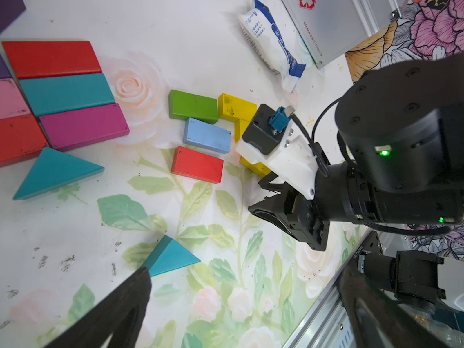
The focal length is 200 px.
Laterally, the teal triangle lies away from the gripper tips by 15.2 centimetres to the left.
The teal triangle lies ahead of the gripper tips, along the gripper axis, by 7.3 centimetres.
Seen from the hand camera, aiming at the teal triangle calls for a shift up.
